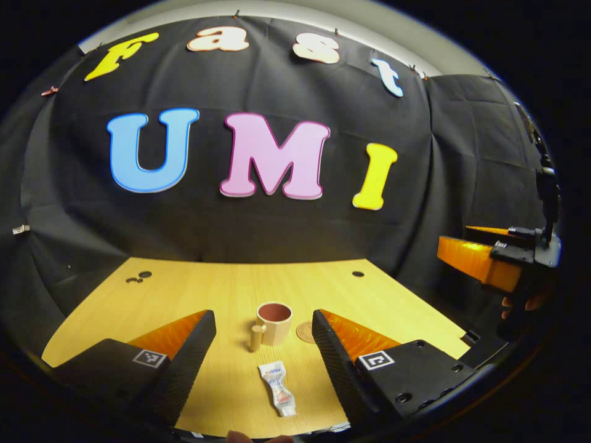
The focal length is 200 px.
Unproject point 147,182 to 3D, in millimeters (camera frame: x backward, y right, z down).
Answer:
(-490, -466, -149)

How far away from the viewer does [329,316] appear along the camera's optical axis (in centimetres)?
13.1

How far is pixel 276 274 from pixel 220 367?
449mm

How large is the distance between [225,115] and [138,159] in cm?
32.2

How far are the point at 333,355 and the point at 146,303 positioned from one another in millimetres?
544

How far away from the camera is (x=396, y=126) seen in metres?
0.69

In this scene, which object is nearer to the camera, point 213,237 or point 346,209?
point 213,237

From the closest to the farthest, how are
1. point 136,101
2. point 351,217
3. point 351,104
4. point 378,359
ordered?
point 378,359
point 136,101
point 351,104
point 351,217

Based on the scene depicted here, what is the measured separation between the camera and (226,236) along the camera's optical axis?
0.67 m

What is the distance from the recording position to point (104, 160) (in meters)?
0.40

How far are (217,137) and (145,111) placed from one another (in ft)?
0.93

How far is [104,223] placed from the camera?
0.48 metres

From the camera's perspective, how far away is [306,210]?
719mm

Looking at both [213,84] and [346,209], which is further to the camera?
[346,209]

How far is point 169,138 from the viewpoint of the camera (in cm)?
46.4

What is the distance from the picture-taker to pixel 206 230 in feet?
2.11

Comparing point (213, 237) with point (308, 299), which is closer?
point (308, 299)

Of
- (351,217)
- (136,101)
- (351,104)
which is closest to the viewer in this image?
(136,101)

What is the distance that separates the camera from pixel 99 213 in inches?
17.89

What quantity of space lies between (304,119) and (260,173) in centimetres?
26.0

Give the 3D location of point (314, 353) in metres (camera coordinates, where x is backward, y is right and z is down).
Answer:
(-0.347, 0.057, 0.331)

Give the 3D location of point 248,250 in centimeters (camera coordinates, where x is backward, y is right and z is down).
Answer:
(-72.0, -17.6, 12.5)

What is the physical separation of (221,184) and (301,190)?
10.68 inches
